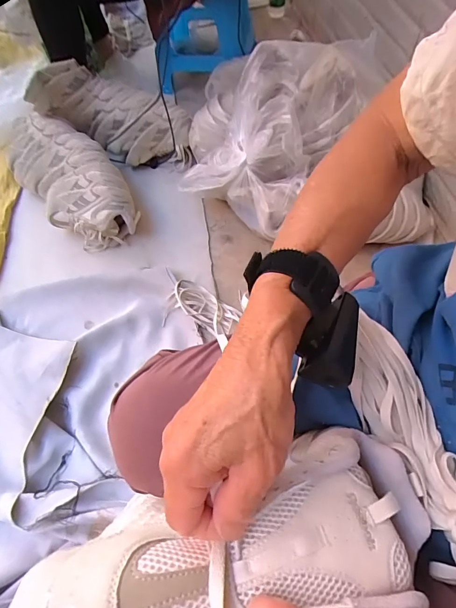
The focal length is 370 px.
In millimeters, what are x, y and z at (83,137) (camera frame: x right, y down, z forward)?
(-382, -440, 964)

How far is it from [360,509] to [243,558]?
0.078 meters

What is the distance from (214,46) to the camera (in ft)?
4.638

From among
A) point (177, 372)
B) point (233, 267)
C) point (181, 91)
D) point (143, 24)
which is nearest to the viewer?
point (177, 372)

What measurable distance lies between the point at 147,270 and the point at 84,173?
0.933ft

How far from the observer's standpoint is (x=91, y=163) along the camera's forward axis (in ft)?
2.903

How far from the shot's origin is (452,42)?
204 mm

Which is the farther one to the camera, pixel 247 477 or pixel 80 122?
pixel 80 122

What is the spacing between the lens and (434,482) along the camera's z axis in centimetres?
26.7

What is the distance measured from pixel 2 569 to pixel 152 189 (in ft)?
2.888

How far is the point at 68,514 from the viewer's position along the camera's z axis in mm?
584

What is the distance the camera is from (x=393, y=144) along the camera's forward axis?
25.2 cm

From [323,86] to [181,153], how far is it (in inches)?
17.32

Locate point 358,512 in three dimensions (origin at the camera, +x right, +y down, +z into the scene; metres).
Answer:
(0.080, 0.129, 0.225)

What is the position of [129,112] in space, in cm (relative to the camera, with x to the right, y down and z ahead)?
(-27.2, -52.7, 100.5)

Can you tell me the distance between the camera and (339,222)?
23.7 centimetres

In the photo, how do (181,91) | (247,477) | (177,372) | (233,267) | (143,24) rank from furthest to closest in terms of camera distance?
(143,24) → (181,91) → (233,267) → (177,372) → (247,477)

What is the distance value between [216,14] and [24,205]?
2.784 feet

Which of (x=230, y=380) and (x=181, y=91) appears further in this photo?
(x=181, y=91)

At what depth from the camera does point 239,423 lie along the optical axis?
18.5 cm

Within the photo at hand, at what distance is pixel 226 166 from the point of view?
2.785 ft

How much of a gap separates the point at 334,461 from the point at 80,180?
0.882 metres

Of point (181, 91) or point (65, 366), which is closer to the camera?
point (65, 366)
